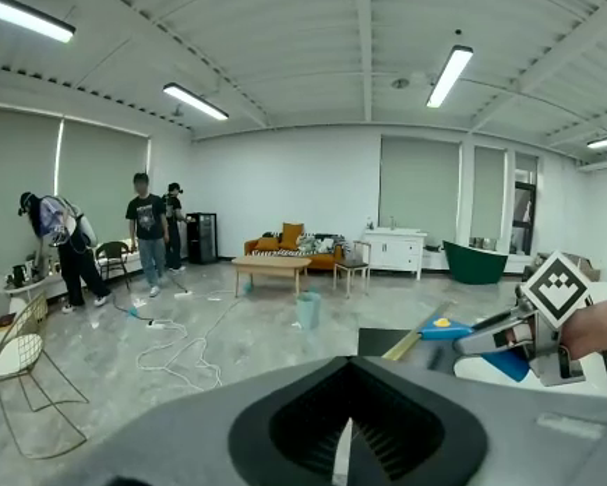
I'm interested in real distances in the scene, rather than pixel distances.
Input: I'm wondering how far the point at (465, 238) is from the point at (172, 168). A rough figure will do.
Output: 6.0 m
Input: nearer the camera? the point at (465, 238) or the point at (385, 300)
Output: The point at (385, 300)
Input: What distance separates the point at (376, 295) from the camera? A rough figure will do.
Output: 2.6 m
